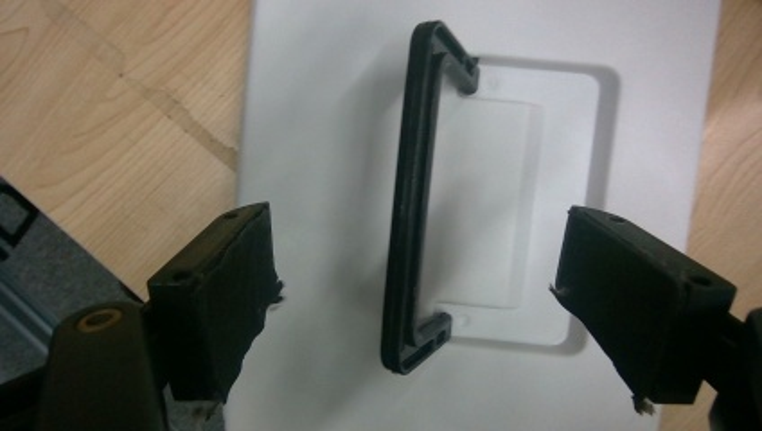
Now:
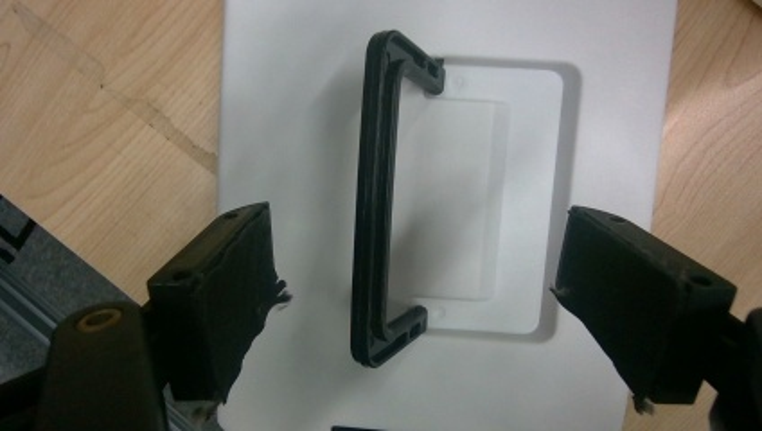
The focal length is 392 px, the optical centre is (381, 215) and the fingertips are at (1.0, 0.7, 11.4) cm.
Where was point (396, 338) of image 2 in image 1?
[423, 345]
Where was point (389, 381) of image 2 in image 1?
[408, 391]
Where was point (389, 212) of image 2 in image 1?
[426, 209]
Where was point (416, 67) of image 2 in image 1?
[455, 62]
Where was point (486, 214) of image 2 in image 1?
[516, 219]
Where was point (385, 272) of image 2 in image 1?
[419, 272]
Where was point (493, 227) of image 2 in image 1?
[523, 232]
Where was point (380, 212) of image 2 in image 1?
[418, 208]
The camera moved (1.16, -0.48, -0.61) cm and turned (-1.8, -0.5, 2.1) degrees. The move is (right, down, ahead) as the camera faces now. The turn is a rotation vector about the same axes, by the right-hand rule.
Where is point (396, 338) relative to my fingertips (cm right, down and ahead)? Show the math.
Match in image 1: (423, 345)
Lens distortion: small
With the camera's turn undone = (423, 345) rotated by (1.8, 0.5, -2.1) degrees = (431, 330)
Shift in x = 431 - 396 = 35 px
Pixels from centre = 431 - 381 = 50 px
Depth = (focal length * move right - pixels from centre * move ahead) / shift = (392 * 1.16 - 50 * (-0.61)) / 35 = (454.72 - (-30.5)) / 35 = 485.22 / 35 = 13.9 cm
Right of the camera = (x - centre x) * depth / focal length = (396 - 381) * 13.9 / 392 = 0.5 cm
Down from the camera = (y - centre y) * depth / focal length = (338 - 215) * 13.9 / 392 = 4.4 cm
From the fingertips = (right, down, depth) - fingertips = (0.5, 4.4, 13.9) - (1.0, 0.7, 11.4) = (-0.5, 3.7, 2.5) cm
Between the fingers? no
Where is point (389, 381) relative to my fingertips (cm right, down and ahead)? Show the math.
Match in image 1: (408, 391)
Lens distortion: small
With the camera's turn undone = (408, 391) rotated by (1.8, 0.5, -2.1) degrees = (417, 375)
Shift in x = 417 - 389 = 28 px
Pixels from centre = 417 - 381 = 36 px
Depth = (focal length * move right - pixels from centre * move ahead) / shift = (392 * 1.16 - 36 * (-0.61)) / 28 = (454.72 - (-21.96)) / 28 = 476.68 / 28 = 17.0 cm
Right of the camera = (x - centre x) * depth / focal length = (389 - 381) * 17.0 / 392 = 0.3 cm
Down from the camera = (y - centre y) * depth / focal length = (381 - 215) * 17.0 / 392 = 7.2 cm
From the fingertips = (right, down, depth) - fingertips = (0.3, 7.2, 17.0) - (1.0, 0.7, 11.4) = (-0.7, 6.5, 5.6) cm
Between the fingers? no
